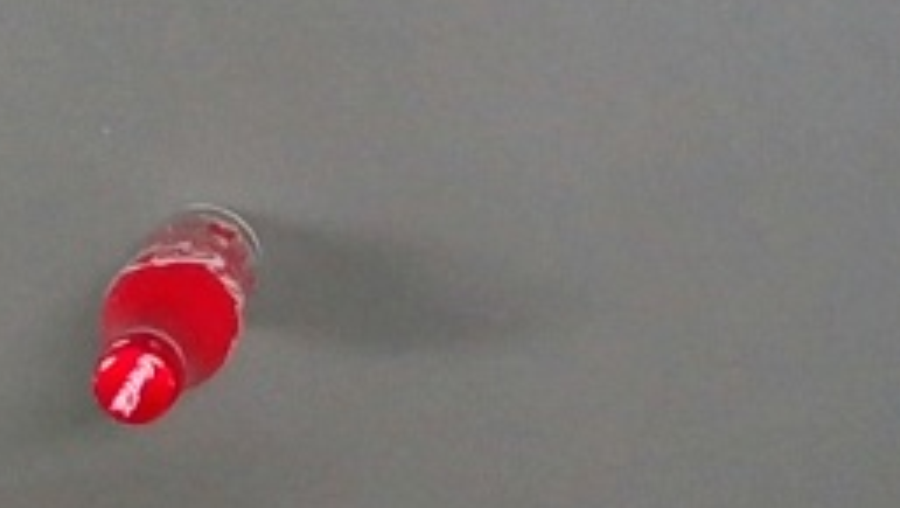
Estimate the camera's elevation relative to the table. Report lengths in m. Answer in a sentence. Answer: It's 0.599 m up.
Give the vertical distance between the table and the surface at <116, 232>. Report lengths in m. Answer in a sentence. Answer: Its height is 0.000 m.
